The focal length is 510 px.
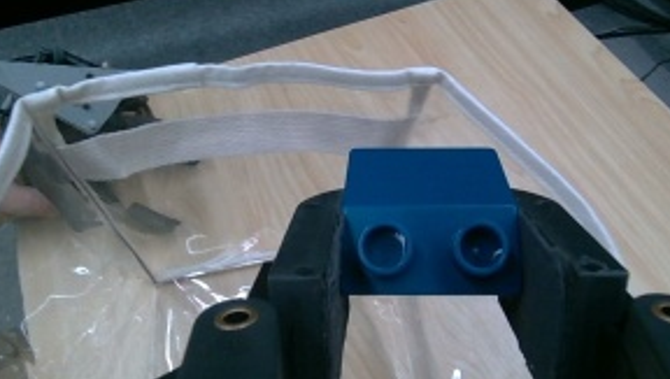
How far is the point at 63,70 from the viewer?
0.342 meters

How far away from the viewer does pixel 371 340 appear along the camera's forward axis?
0.371m

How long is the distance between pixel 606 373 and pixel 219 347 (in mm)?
56

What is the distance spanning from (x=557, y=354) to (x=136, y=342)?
36.6 cm

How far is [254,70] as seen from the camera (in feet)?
0.786

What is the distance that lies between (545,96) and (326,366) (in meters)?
0.483

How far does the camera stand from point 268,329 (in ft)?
0.220

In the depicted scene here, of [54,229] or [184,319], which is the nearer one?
[184,319]

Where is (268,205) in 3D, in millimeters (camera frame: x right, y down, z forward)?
(-55, 14, 440)

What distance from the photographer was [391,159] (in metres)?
0.116

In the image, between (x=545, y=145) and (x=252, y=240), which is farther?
(x=545, y=145)

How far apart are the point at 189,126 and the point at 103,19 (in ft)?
4.404

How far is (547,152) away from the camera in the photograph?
17.94 inches

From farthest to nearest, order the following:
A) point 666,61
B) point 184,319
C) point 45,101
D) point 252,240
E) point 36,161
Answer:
point 666,61 → point 252,240 → point 184,319 → point 36,161 → point 45,101

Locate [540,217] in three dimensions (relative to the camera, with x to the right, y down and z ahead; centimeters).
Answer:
(3.6, 0.5, 8.6)

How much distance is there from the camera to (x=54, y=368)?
374mm

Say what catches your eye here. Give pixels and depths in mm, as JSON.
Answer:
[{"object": "block", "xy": [426, 219], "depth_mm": 89}]

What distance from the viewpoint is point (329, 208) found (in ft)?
0.311
